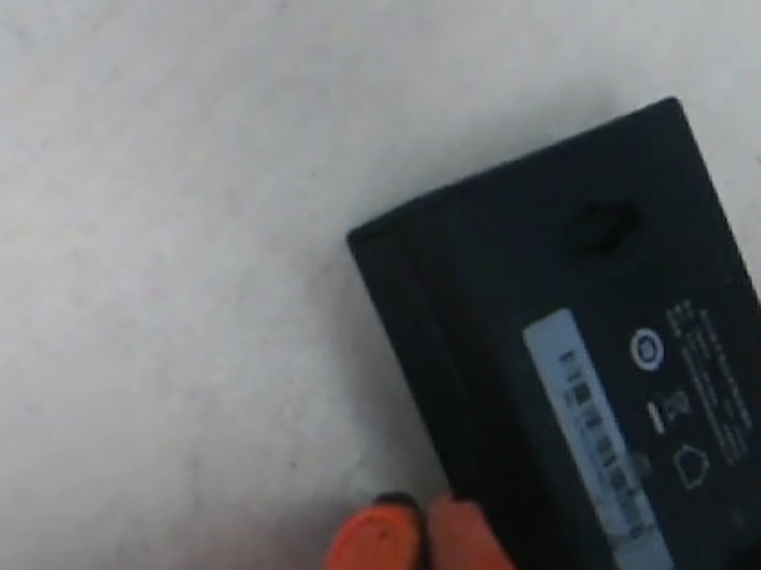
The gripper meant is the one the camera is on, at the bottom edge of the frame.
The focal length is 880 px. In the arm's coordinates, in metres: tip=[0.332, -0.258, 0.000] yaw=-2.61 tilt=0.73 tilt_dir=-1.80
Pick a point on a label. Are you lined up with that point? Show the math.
Label: pixel (595, 453)
Going straight down, the gripper lands at: (403, 553)
Error right in the picture ≈ 0.012 m
Error up in the picture ≈ 0.014 m
Picture right, in the arm's axes = (cos(yaw), sin(yaw)) = (cos(-2.61), sin(-2.61)) = (-0.862, -0.507)
Picture up, in the arm's axes = (-sin(yaw), cos(yaw)) = (0.507, -0.862)
Move = error right · picture right + error up · picture up = 0.012 · (-0.862, -0.507) + 0.014 · (0.507, -0.862) = (-0.003, -0.018) m
Target = tip + move = (0.332, -0.258) + (-0.003, -0.018) = (0.329, -0.276) m
Length of the move = √((-0.003)² + (-0.018)²) = 0.018 m
Lined up (within 0.02 m)? 0.018 < 0.02, so yes
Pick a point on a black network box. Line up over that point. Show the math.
Black network box: pixel (691, 255)
Going straight down, the gripper lands at: (403, 553)
Error right in the picture ≈ 0.032 m
Error up in the picture ≈ 0.042 m
Picture right, in the arm's axes = (cos(yaw), sin(yaw)) = (cos(-2.61), sin(-2.61)) = (-0.862, -0.507)
Picture up, in the arm's axes = (-sin(yaw), cos(yaw)) = (0.507, -0.862)
Move = error right · picture right + error up · picture up = 0.032 · (-0.862, -0.507) + 0.042 · (0.507, -0.862) = (-0.006, -0.052) m
Target = tip + move = (0.332, -0.258) + (-0.006, -0.052) = (0.326, -0.310) m
Length of the move = √((-0.006)² + (-0.052)²) = 0.052 m
Lined up before the move (within 0.02 m)? 0.052 ≥ 0.02, so no
